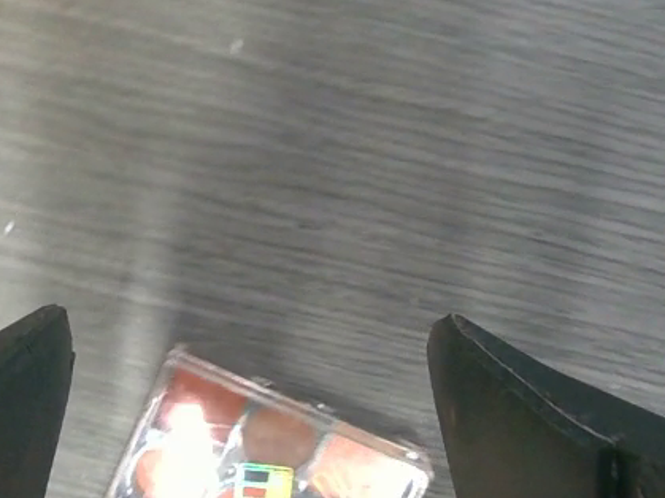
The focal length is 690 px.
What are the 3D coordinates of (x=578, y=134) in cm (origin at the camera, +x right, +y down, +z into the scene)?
(5.6, -2.7, 16.6)

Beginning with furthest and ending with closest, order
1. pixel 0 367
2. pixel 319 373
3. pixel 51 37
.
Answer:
pixel 319 373, pixel 51 37, pixel 0 367

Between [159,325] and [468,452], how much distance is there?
0.08m

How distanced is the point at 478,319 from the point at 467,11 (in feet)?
0.24

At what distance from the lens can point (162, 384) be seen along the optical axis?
0.17m

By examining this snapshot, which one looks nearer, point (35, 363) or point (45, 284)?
point (35, 363)

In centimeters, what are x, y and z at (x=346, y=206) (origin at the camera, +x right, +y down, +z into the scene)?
(0.3, -1.0, 16.5)

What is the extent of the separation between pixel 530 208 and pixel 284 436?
8.2 centimetres

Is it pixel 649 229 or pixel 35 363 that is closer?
pixel 35 363

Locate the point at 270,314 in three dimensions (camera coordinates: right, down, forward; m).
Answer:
(-0.016, 0.016, 0.168)

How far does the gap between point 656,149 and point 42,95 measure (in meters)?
0.14

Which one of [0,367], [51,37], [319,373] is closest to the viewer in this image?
[0,367]

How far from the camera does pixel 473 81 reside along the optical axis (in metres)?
0.16

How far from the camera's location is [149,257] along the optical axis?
163 millimetres

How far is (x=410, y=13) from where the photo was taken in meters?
0.16

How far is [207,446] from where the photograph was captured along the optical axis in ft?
0.56

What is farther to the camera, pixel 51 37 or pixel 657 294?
pixel 657 294

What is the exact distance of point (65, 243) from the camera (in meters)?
0.16

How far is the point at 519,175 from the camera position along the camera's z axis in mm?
166

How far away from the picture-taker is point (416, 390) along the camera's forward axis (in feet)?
0.57

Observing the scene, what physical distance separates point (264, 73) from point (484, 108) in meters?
0.05

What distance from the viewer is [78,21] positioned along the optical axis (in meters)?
0.15

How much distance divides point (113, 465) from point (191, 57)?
10.5cm
